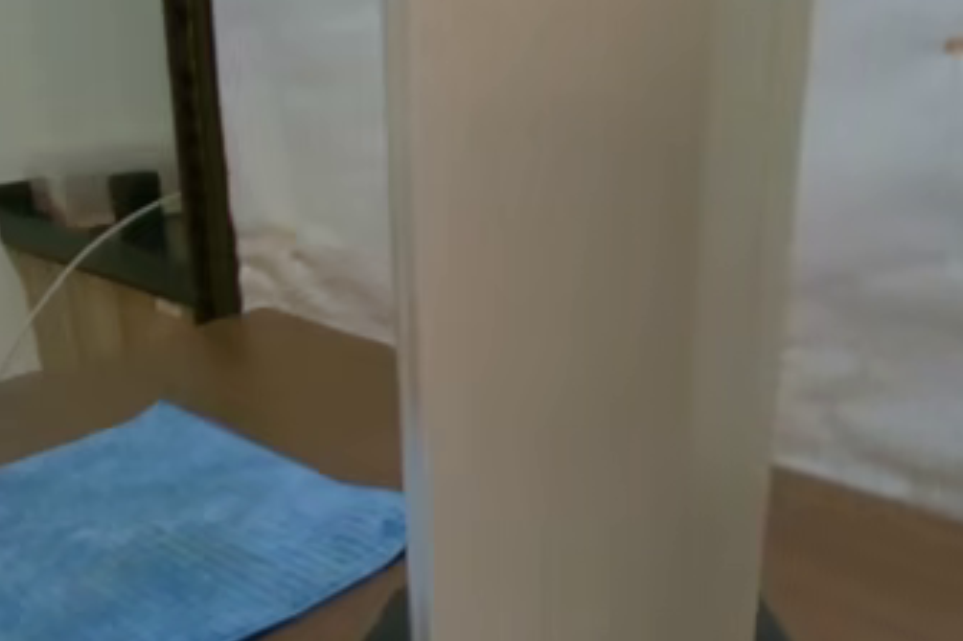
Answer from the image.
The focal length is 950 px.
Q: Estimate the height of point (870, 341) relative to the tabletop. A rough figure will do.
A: Approx. 9 centimetres.
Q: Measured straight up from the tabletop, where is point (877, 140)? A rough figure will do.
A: Approx. 20 centimetres.
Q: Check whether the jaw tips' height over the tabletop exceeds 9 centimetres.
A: Yes.
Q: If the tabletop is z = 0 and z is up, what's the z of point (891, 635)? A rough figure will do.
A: Approx. 0 centimetres.
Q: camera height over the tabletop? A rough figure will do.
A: Approx. 27 centimetres.
